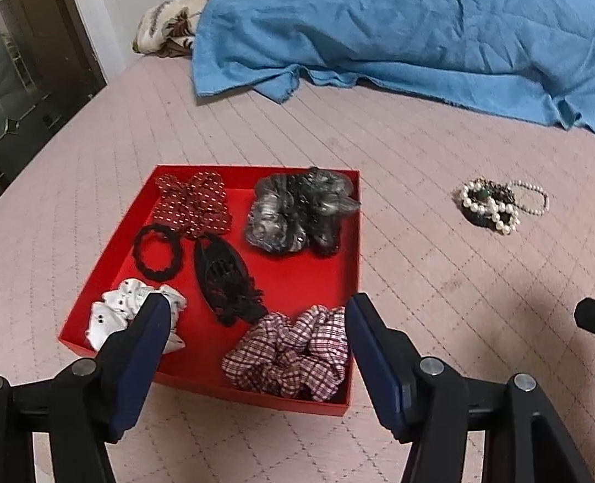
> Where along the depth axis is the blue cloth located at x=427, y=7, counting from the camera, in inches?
~16.5 inches
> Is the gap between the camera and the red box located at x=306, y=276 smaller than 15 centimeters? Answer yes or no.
no
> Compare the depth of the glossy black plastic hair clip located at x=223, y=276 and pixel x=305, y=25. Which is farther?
pixel x=305, y=25
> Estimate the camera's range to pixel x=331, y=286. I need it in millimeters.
~291 millimeters
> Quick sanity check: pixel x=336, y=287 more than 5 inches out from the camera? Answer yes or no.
yes
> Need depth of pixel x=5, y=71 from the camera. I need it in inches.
~23.2 inches
